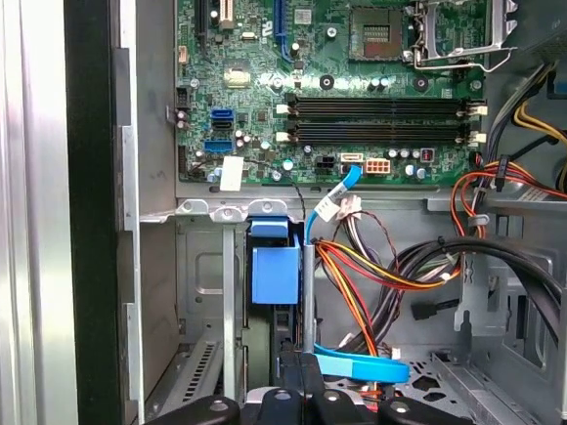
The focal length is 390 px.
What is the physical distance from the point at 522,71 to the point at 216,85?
0.815 feet

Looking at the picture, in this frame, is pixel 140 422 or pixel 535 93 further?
pixel 535 93

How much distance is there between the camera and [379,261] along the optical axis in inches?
11.88

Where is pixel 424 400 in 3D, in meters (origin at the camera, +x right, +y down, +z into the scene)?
(0.100, 0.132, 0.270)

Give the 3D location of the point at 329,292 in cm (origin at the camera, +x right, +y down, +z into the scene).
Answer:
(4.0, 6.9, 33.5)

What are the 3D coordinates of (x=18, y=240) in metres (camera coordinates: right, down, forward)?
(-0.234, 0.025, 0.331)

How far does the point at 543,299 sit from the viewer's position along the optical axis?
22.3cm

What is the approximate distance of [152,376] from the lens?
0.788 ft

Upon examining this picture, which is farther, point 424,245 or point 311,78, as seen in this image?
point 311,78

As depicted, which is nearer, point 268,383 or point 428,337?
point 268,383

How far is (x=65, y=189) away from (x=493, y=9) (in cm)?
37.0

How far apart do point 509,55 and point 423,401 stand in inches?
10.24

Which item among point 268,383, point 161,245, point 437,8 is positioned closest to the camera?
point 268,383

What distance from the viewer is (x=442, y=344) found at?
342 mm

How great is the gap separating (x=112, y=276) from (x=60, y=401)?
26.9 cm

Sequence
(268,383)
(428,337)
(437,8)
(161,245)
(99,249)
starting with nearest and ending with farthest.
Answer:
(99,249) → (268,383) → (161,245) → (437,8) → (428,337)

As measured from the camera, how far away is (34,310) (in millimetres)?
335

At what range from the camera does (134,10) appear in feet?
0.527

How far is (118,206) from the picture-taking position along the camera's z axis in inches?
6.39

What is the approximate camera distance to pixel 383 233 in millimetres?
329

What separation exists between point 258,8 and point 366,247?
20.7 centimetres

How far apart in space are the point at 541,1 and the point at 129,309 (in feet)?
1.033

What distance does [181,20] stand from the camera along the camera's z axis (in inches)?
12.10
